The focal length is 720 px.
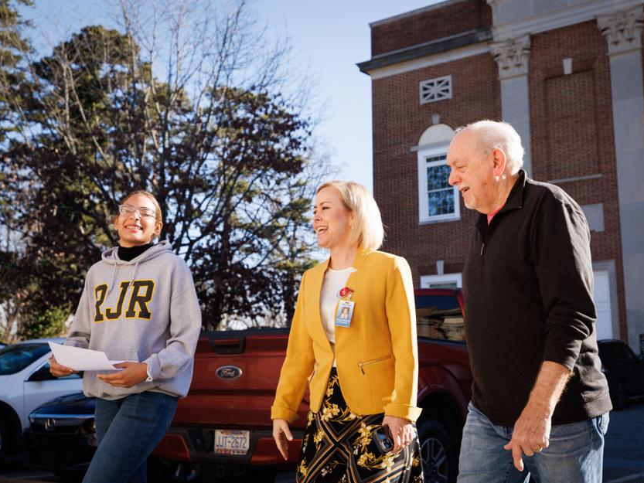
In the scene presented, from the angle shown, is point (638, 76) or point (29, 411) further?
point (638, 76)

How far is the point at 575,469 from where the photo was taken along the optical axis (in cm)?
237

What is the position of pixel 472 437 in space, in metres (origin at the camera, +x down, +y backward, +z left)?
(0.75, -2.73, -0.58)

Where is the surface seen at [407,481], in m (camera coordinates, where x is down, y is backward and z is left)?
(1.02, -3.05, -0.36)

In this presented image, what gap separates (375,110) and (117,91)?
9.48 meters

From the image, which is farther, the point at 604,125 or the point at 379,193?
the point at 379,193

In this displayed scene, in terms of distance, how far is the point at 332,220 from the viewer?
10.6 ft

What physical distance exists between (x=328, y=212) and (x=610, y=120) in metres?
18.0

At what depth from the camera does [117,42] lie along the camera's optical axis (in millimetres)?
16749

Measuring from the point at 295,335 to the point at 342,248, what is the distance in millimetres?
479

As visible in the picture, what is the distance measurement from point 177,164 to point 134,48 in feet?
10.4

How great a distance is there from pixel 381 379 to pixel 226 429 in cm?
232

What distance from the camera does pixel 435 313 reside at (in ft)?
19.9

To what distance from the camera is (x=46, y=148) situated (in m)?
15.2

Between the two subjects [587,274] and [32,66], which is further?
[32,66]

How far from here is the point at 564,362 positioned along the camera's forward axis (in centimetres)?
220

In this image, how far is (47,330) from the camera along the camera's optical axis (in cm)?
2700

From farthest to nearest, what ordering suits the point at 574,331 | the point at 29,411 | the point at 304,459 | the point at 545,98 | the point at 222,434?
the point at 545,98, the point at 29,411, the point at 222,434, the point at 304,459, the point at 574,331

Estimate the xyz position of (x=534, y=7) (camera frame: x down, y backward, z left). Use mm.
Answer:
(-6733, -20510, -6111)

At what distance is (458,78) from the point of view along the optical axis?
2187cm

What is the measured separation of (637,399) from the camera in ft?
55.8

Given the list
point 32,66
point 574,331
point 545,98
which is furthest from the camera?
point 545,98

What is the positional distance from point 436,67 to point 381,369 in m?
20.5
